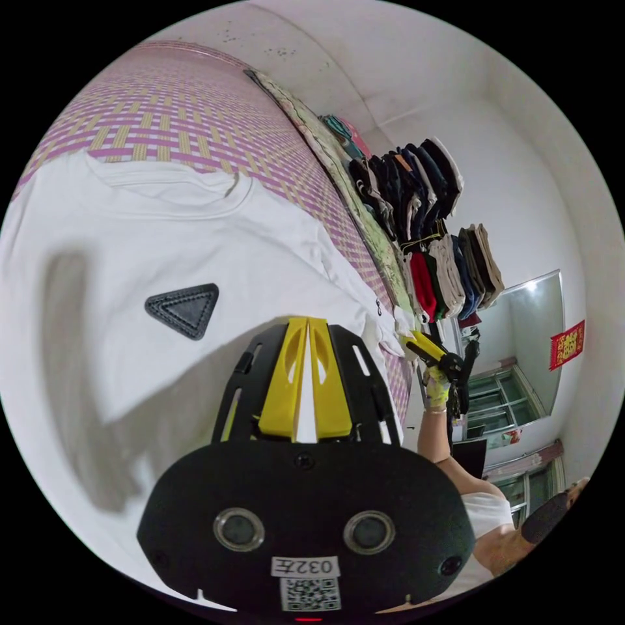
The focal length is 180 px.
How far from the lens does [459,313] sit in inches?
32.02

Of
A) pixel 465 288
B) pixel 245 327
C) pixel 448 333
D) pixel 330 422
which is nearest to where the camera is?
pixel 330 422

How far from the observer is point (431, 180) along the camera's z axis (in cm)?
59.5

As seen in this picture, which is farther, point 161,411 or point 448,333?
point 448,333

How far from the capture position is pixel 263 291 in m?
0.17

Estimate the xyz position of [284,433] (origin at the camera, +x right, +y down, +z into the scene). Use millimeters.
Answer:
(-11, 42, 60)

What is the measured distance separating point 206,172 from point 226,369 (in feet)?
0.78

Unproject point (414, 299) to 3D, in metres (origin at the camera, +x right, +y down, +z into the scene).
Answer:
(0.414, -0.083, 0.704)

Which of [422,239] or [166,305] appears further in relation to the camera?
[422,239]

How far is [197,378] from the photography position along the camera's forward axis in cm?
10.5

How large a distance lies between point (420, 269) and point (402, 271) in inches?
3.11

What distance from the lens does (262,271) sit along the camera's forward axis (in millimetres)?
171

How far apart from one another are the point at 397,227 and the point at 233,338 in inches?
40.43

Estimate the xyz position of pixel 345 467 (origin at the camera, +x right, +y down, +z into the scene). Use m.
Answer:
(0.009, 0.044, 0.044)

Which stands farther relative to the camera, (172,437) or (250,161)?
(250,161)

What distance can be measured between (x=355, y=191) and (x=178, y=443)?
0.90 metres

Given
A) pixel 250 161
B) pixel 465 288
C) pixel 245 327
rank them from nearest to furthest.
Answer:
pixel 245 327 → pixel 250 161 → pixel 465 288

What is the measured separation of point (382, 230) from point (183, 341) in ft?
3.08

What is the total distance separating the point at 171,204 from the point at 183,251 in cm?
5.1

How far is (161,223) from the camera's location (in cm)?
10.0

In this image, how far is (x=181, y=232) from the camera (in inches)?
4.46

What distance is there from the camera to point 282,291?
186 mm

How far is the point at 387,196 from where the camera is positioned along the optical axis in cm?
66.5
